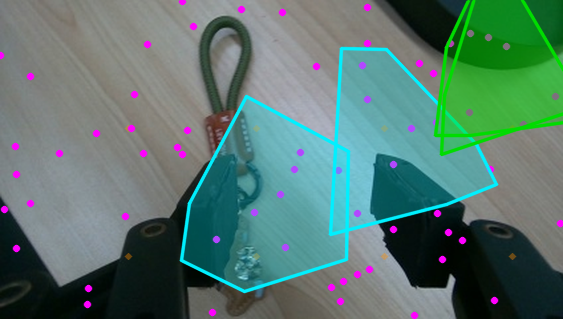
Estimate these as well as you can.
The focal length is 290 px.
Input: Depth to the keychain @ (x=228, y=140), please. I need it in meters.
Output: 0.17 m
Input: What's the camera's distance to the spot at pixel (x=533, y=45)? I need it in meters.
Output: 0.17 m
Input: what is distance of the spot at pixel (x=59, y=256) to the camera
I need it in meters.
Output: 0.17 m
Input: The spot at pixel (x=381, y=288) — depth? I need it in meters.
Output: 0.17 m
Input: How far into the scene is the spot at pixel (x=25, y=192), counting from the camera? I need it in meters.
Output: 0.18 m
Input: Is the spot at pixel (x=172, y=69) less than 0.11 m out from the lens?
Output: no
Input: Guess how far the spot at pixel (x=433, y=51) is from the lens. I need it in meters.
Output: 0.20 m
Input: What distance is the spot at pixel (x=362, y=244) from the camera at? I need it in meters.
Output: 0.18 m
